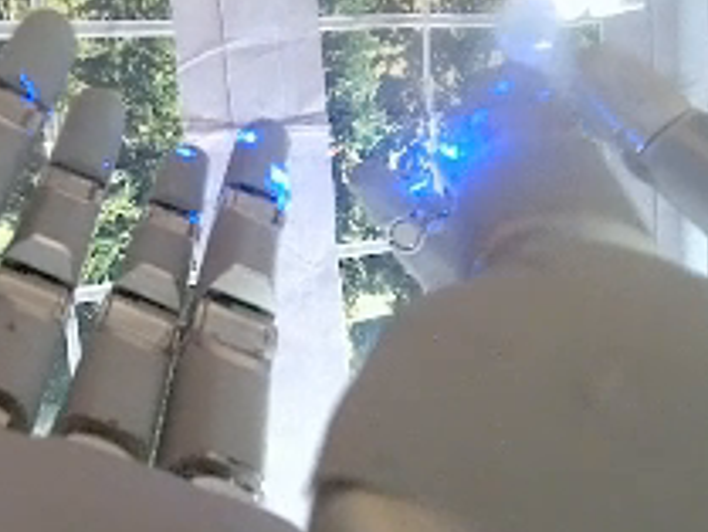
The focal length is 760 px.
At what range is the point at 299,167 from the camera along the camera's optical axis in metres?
0.704

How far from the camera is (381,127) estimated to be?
0.760 meters

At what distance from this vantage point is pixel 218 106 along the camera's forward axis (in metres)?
0.648

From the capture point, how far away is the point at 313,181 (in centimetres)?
71.4

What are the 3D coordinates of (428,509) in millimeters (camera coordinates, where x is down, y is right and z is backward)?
(14, 4, -51)

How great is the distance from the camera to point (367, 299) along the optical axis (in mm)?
757

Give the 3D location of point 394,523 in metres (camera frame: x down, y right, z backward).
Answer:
(0.015, 0.002, -0.051)

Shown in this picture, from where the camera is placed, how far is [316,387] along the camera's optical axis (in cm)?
72.3

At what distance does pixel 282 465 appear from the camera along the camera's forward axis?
2.310ft

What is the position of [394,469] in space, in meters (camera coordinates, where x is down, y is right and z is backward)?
(0.013, 0.002, -0.053)

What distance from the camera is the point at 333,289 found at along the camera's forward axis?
731mm

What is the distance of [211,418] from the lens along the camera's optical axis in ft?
0.384
